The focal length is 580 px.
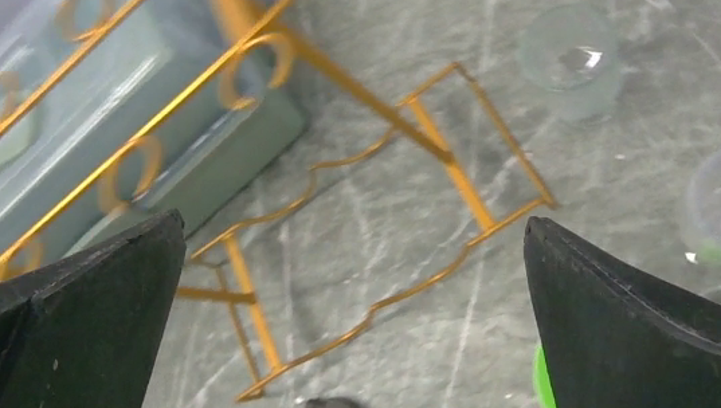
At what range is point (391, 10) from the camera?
24.15 inches

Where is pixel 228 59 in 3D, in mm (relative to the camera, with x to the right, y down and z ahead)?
(-56, -61, 243)

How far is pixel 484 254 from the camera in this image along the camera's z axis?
520 millimetres

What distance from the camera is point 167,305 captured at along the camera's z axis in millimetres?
143

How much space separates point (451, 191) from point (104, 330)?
456mm

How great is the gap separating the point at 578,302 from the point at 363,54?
1.774ft

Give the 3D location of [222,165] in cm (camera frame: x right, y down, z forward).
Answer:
(-13.8, -3.9, 58.2)

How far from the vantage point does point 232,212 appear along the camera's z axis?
65.8 centimetres

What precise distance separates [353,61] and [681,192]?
34.4 centimetres

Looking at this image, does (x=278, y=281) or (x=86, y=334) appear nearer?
(x=86, y=334)

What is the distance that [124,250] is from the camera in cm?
11.7

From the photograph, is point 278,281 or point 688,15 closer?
point 688,15

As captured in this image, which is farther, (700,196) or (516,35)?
(516,35)

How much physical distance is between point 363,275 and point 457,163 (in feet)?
0.49

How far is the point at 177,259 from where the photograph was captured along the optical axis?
14.9 cm

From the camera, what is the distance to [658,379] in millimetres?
80

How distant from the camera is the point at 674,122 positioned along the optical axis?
1.530 ft

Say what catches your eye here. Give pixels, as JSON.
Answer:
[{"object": "clear wine glass", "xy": [569, 61]}]
